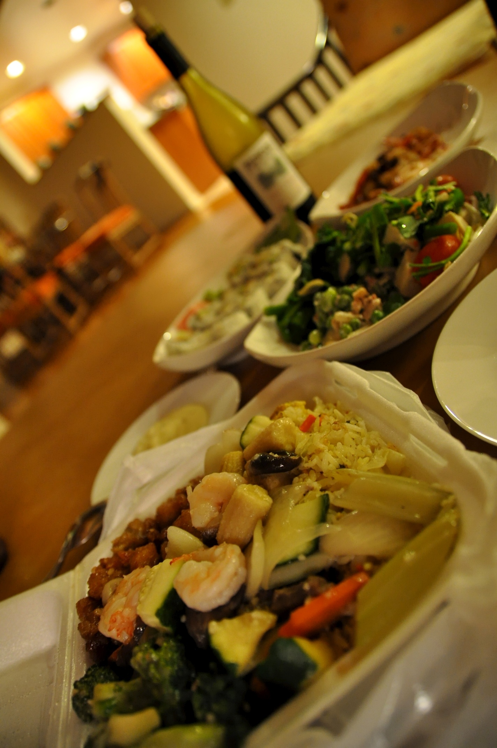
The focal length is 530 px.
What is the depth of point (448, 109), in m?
0.483
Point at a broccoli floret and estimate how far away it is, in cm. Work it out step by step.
Position in the image: (164, 675)
Opposite edges: (153, 640), (179, 723)
Size in the image = sqrt((179 - 153)^2 + (723 - 640)^2) = 87 px
Physical size: about 3.6 cm
Depth = focal length * physical size / size in the image = 530 * 3.6 / 87 = 21.9 cm
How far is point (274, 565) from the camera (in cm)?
23.0
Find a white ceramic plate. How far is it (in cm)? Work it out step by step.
Position in the image: (430, 113)
Opposite edges: (311, 220), (479, 92)
Size in the image = sqrt((479 - 311)^2 + (220 - 92)^2) = 211 px
Physical size: about 19.6 cm
Depth = focal length * physical size / size in the image = 530 * 19.6 / 211 = 49.2 cm
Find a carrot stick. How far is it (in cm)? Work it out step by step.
Position in the image: (323, 607)
Opposite edges: (280, 636), (368, 576)
Size in the image = sqrt((368 - 280)^2 + (636 - 576)^2) = 107 px
Physical size: about 4.3 cm
Depth = focal length * physical size / size in the image = 530 * 4.3 / 107 = 21.3 cm
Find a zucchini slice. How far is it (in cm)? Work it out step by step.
Position in the image: (292, 530)
Opposite edges: (262, 583), (318, 494)
Size in the image = sqrt((318 - 262)^2 + (583 - 494)^2) = 105 px
Physical size: about 4.7 cm
Depth = focal length * physical size / size in the image = 530 * 4.7 / 105 = 23.7 cm
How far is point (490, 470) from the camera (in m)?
0.200
